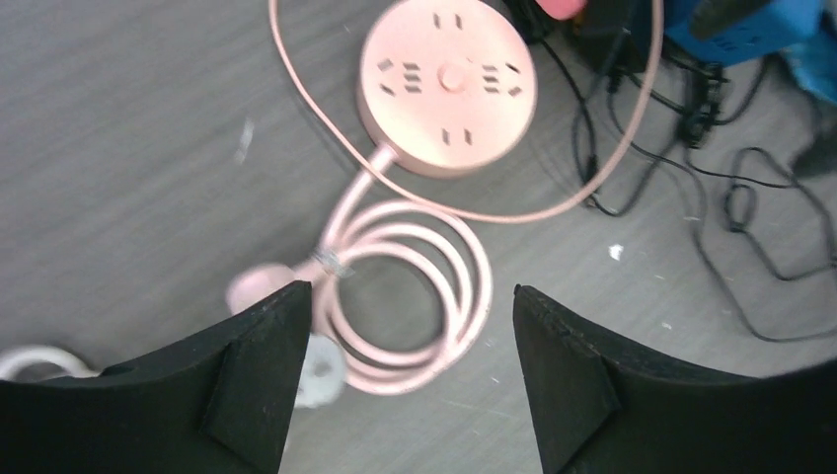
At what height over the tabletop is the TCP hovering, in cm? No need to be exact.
10cm

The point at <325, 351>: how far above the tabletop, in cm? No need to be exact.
4cm

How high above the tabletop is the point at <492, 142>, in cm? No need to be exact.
3cm

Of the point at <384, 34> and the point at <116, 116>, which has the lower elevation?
the point at <116, 116>

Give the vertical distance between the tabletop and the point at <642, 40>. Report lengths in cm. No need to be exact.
4cm

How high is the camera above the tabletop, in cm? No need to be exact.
25cm

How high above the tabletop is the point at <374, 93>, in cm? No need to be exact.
3cm

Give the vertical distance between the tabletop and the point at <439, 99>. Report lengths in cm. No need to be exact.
3cm

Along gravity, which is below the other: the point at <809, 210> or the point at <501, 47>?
the point at <809, 210>

